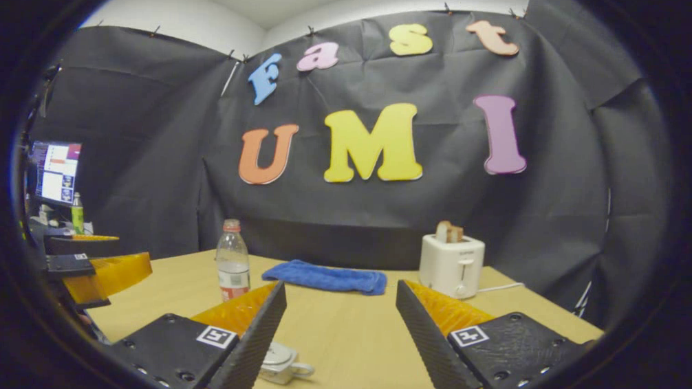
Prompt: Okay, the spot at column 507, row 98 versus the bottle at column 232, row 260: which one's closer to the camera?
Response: The closer one is the bottle at column 232, row 260.

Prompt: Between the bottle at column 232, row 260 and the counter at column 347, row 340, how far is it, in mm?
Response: Around 254mm, point to point.

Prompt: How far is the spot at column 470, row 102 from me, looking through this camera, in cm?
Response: 62cm.

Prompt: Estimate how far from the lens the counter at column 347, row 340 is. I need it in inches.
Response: Close to 12in.

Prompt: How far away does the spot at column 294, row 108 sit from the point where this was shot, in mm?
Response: It's roughly 929mm from the lens.

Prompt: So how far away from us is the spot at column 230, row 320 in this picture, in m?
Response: Its depth is about 0.08m.

